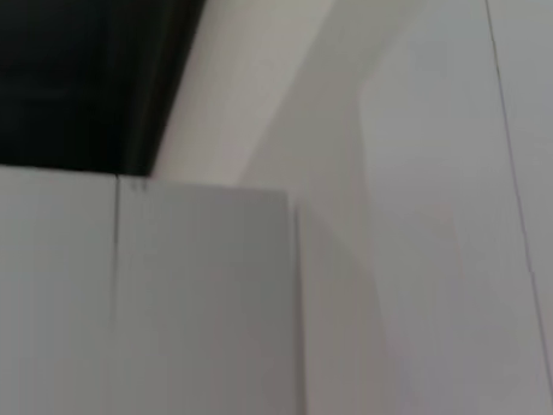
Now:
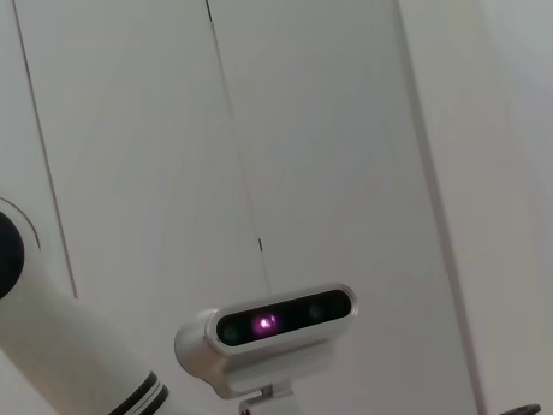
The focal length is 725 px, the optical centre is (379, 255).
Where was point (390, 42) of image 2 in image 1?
[285, 305]
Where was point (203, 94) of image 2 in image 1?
[86, 321]
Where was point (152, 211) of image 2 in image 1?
out of view
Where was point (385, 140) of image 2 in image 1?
[262, 397]
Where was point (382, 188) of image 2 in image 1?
out of view
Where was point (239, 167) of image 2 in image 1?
[103, 402]
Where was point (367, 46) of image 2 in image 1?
[263, 304]
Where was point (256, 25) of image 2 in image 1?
[159, 266]
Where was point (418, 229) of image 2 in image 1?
out of view
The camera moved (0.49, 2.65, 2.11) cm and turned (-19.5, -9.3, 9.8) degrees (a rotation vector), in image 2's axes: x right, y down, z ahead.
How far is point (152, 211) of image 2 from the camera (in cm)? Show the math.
Match in image 1: out of view, so can't triangulate
Depth ≈ 142.5 cm
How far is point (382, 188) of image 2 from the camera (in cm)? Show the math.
Match in image 1: out of view, so can't triangulate
Depth ≈ 147.1 cm
